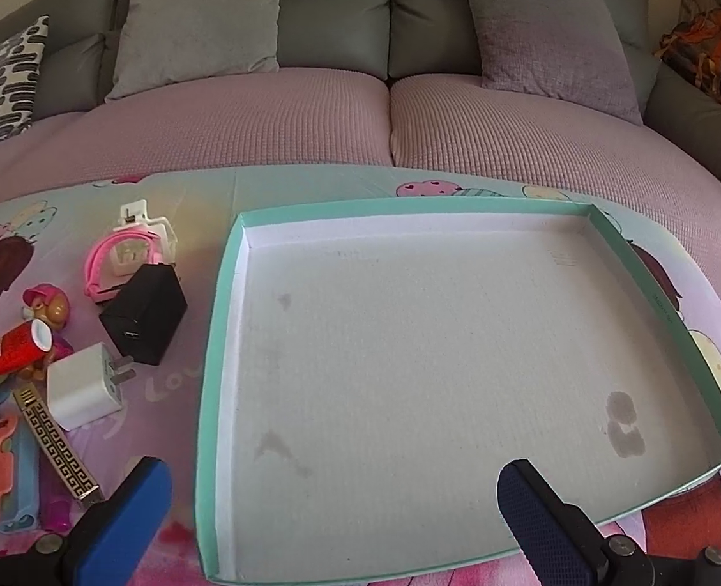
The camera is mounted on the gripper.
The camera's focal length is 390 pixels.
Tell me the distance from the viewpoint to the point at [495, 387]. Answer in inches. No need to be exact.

8

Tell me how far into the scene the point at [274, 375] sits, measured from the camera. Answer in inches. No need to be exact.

8

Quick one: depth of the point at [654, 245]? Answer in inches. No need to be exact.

12

